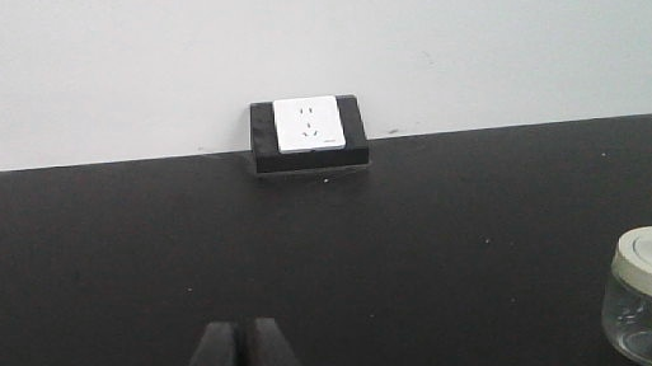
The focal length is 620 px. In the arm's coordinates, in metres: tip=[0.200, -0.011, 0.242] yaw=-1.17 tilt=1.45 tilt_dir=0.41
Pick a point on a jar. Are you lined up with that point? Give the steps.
Jar: pixel (631, 310)
Spot straight below the gripper: below the picture
Offset right in the picture ≈ 0.260 m
Offset up in the picture ≈ 0.244 m
Picture right, in the arm's axes = (cos(yaw), sin(yaw)) = (cos(-1.17), sin(-1.17)) = (0.390, -0.921)
Picture up, in the arm's axes = (-sin(yaw), cos(yaw)) = (0.921, 0.390)
Move = offset right × picture right + offset up × picture up = 0.260 × (0.390, -0.921) + 0.244 × (0.921, 0.390) = (0.326, -0.144) m
Target = tip + move = (0.200, -0.011) + (0.326, -0.144) = (0.526, -0.155) m
Distance to move = √(0.326² + (-0.144)²) = 0.356 m
Lined up (within 0.02 m)? 0.356 ≥ 0.02, so no
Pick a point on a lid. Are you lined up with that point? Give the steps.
Lid: pixel (637, 262)
Spot straight below the gripper: below the picture
Offset right in the picture ≈ 0.258 m
Offset up in the picture ≈ 0.249 m
Picture right, in the arm's axes = (cos(yaw), sin(yaw)) = (cos(-1.17), sin(-1.17)) = (0.390, -0.921)
Picture up, in the arm's axes = (-sin(yaw), cos(yaw)) = (0.921, 0.390)
Move = offset right × picture right + offset up × picture up = 0.258 × (0.390, -0.921) + 0.249 × (0.921, 0.390) = (0.330, -0.141) m
Target = tip + move = (0.200, -0.011) + (0.330, -0.141) = (0.530, -0.152) m
Distance to move = √(0.330² + (-0.141)²) = 0.359 m
Lined up (within 0.02 m)? 0.359 ≥ 0.02, so no
